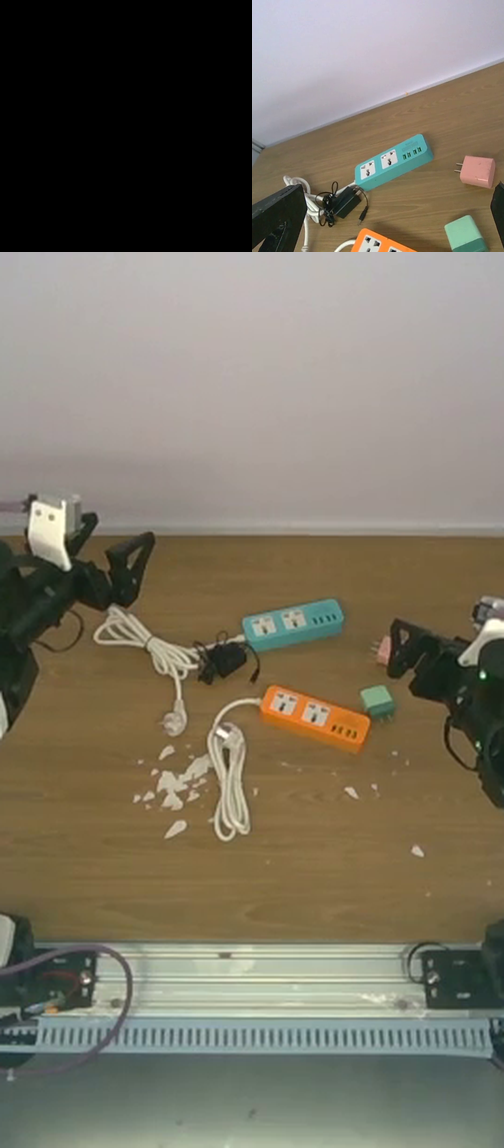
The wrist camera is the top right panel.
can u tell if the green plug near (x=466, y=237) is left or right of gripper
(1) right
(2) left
(1) right
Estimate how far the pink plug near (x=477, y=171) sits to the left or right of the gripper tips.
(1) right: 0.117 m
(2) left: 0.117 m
(1) right: 0.117 m
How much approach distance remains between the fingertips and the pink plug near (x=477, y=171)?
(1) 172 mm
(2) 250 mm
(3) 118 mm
(1) 172 mm
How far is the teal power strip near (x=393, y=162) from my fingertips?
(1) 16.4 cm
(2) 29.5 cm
(2) 29.5 cm
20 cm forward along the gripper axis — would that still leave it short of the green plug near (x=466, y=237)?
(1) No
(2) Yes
(1) No
